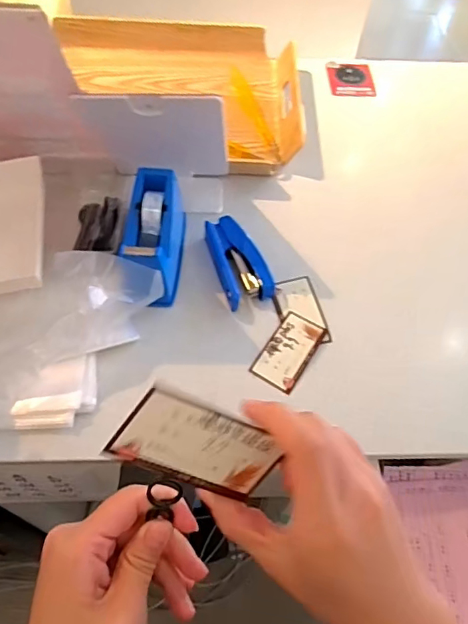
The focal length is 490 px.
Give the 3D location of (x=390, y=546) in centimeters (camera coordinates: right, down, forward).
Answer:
(7.5, 11.3, 23.4)

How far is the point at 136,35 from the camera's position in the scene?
0.774 m

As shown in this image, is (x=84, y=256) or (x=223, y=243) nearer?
(x=84, y=256)

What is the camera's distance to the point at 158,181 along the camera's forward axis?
0.532 meters

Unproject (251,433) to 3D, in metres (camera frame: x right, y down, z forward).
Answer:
(0.009, 0.062, 0.251)

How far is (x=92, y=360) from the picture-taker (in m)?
0.502

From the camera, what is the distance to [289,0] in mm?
1965

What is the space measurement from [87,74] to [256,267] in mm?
453

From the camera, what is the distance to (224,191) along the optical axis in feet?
2.122

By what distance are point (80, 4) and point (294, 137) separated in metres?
1.761

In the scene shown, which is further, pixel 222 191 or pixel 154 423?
pixel 222 191

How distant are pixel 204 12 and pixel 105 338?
6.517 feet

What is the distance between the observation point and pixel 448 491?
517 mm

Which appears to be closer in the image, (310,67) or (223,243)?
(223,243)

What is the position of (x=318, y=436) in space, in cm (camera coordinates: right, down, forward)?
(4.0, 6.0, 23.3)

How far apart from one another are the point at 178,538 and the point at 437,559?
1.125 feet

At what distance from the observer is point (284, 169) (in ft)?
2.196

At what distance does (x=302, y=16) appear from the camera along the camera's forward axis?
1992 mm

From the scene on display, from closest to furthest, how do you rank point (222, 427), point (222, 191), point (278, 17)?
point (222, 427) → point (222, 191) → point (278, 17)

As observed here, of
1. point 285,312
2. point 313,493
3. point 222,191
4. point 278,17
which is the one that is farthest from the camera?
point 278,17

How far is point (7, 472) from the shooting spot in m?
0.504

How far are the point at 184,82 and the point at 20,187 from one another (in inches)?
14.35

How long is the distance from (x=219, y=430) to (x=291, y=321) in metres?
0.308
